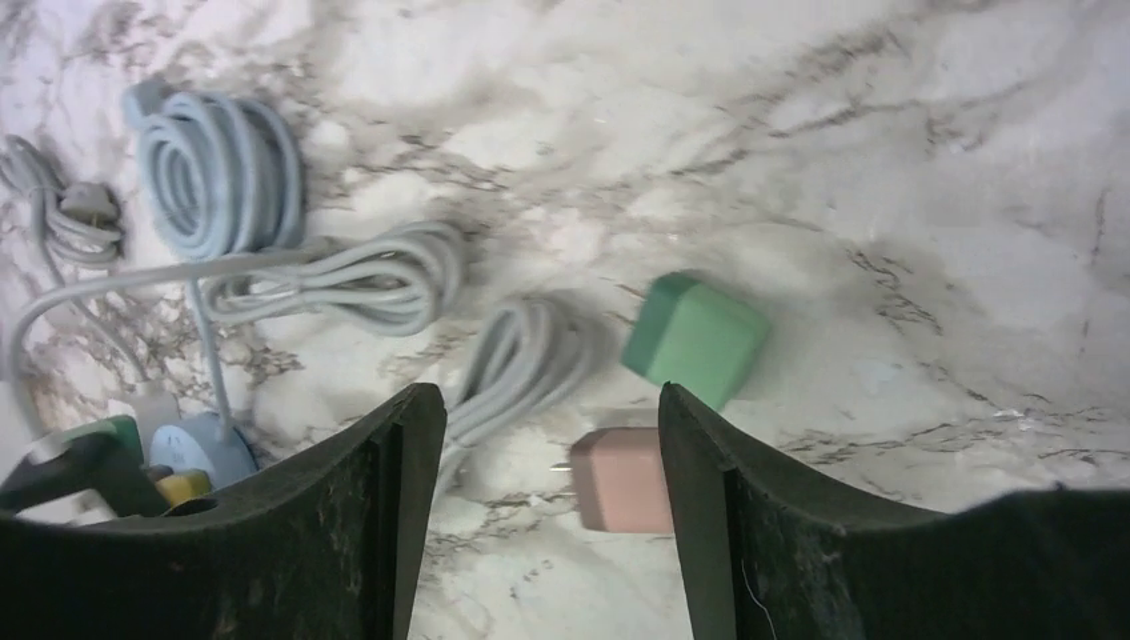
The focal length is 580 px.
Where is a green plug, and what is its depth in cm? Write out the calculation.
Location: (700, 334)
Opposite edges: (639, 314), (750, 366)
Size in pixels = sqrt((750 - 639)^2 + (366 - 314)^2) = 123 px
True size ≈ 4.7 cm
Distance = focal length * true size / size in pixels = 580 * 4.7 / 123 = 22.2 cm
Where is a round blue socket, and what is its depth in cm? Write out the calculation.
Location: (189, 446)
Opposite edges: (198, 469), (218, 417)
Size in pixels = sqrt((218 - 198)^2 + (469 - 417)^2) = 56 px
True size ≈ 4.1 cm
Distance = focal length * true size / size in pixels = 580 * 4.1 / 56 = 42.5 cm
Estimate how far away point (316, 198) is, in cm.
35.5
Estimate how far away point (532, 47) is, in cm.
26.5
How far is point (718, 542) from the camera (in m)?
0.087
